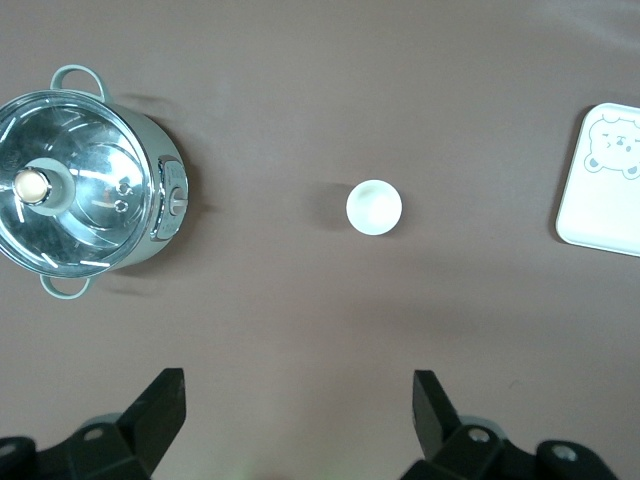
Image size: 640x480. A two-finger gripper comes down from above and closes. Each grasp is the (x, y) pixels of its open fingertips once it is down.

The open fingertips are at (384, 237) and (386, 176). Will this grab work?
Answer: Yes

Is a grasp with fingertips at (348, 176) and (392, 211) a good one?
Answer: No

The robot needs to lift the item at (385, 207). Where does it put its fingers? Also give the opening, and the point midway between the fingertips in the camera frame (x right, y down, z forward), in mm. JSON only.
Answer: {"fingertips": [[361, 235], [382, 178]], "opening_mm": 90, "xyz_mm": [72, -56, 577]}

